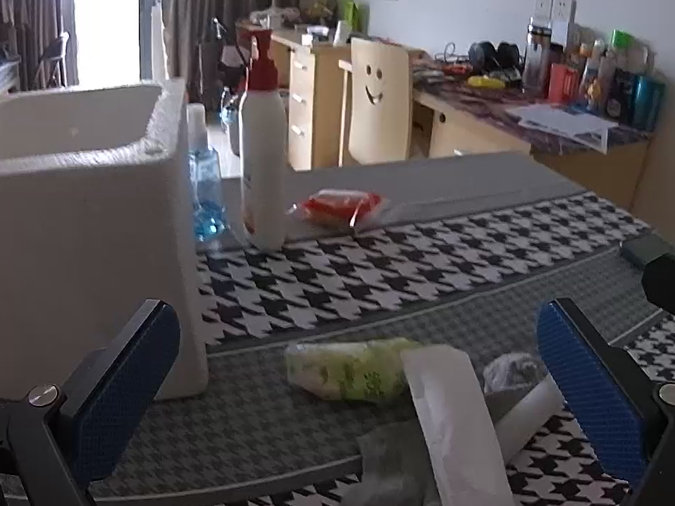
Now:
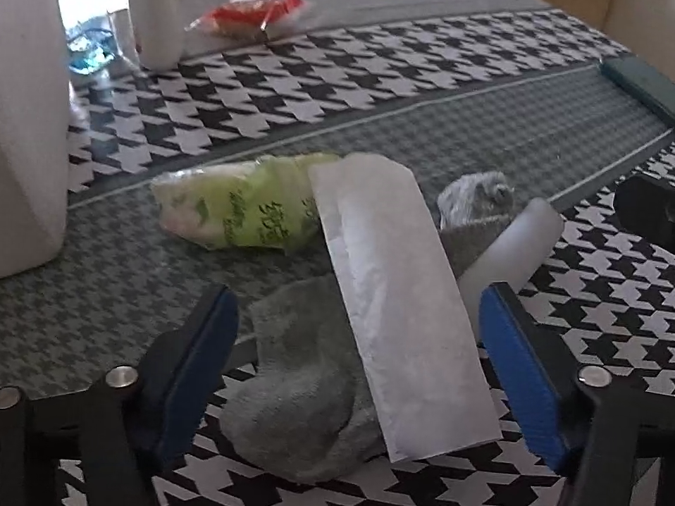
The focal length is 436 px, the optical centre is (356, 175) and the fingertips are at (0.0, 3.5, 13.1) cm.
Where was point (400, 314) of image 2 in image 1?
[461, 441]
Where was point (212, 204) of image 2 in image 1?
[331, 370]
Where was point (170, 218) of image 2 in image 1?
[300, 377]
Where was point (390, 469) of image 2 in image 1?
out of view
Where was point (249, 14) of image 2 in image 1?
[339, 209]
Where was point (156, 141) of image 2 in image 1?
[273, 313]
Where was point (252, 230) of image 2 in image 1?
[359, 390]
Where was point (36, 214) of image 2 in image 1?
[200, 364]
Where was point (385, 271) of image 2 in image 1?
[452, 418]
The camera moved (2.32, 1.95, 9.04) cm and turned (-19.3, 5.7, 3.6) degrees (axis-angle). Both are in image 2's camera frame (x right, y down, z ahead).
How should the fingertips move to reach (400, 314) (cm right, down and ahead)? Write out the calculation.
Match in image 1: (461, 441)
Lens distortion: too large to triangulate
Estimated depth: about 11.5 cm
Right of the camera = (x - centre x) * depth / focal length = (400 - 356) * 11.5 / 436 = 1.2 cm
Down from the camera = (y - centre y) * depth / focal length = (314 - 175) * 11.5 / 436 = 3.7 cm
From the fingertips = (right, down, depth) - fingertips = (1.2, 3.7, 11.5) - (0.0, 3.5, 13.1) = (1.2, 0.2, -1.6) cm
If I closed now, would that point be between the fingertips? yes
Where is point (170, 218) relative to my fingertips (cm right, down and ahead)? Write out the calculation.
Match in image 1: (300, 377)
Lens distortion: too large to triangulate
Estimated depth: about 16.5 cm
Right of the camera: about -7.5 cm
Down from the camera: about 1.7 cm
From the fingertips = (right, down, depth) - fingertips = (-7.5, 1.7, 16.5) - (0.0, 3.5, 13.1) = (-7.5, -1.8, 3.4) cm
If I closed now, would that point be between the fingertips? no
